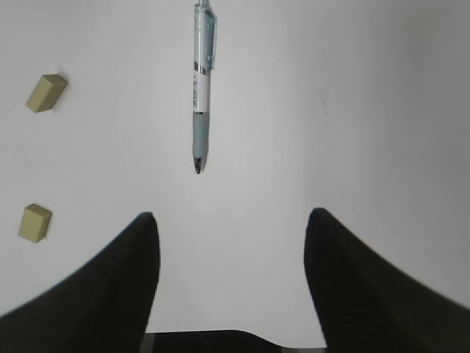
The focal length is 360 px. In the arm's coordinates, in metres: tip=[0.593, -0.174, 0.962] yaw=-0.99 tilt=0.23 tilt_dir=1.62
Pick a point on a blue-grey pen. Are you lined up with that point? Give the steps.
Blue-grey pen: at (204, 16)
Going straight down, the gripper lands at: (273, 126)
Offset right in the image: about -0.055 m
Offset up in the image: about 0.083 m
Image right, in the arm's axes = (cos(yaw), sin(yaw)) = (cos(-0.99), sin(-0.99)) = (0.549, -0.836)
Image up, in the arm's axes = (-sin(yaw), cos(yaw)) = (0.836, 0.549)
Move = offset right * image right + offset up * image up = -0.055 * (0.549, -0.836) + 0.083 * (0.836, 0.549) = (0.039, 0.092) m
New position = tip + move = (0.593, -0.174) + (0.039, 0.092) = (0.632, -0.082) m
Distance to move = sqrt(0.039^2 + 0.092^2) = 0.100 m
Lined up (within 0.02 m)? 0.100 >= 0.02, so no
